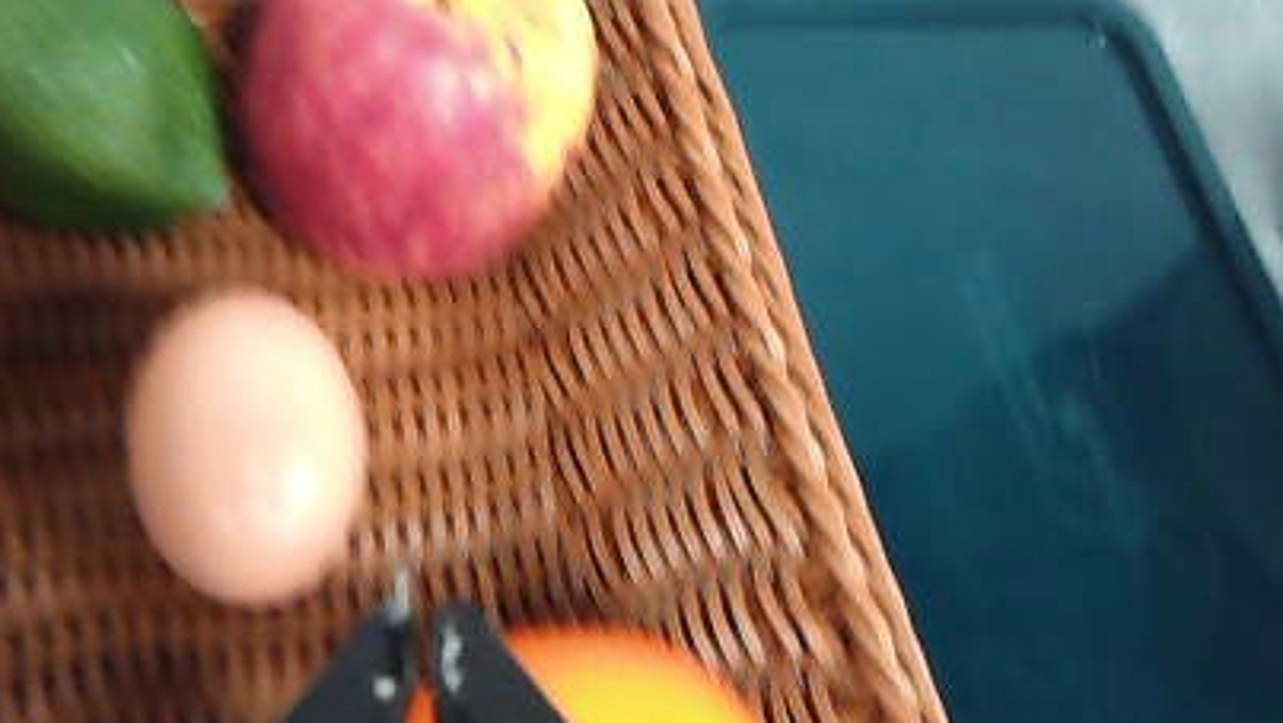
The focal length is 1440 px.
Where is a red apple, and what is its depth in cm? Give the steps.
Position in the image: (418, 55)
Edge pixels: (253, 38), (576, 146)
Apparent size = sqrt((576 - 253)**2 + (146 - 38)**2) = 341 px
Physical size ~ 6.7 cm
Depth = focal length * physical size / apparent size = 1440 * 6.7 / 341 = 28.3 cm
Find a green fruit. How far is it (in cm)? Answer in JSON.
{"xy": [7, 46], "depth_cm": 26.4}
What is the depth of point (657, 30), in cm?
31.2
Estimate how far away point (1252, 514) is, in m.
0.373
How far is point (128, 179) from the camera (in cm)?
27.8
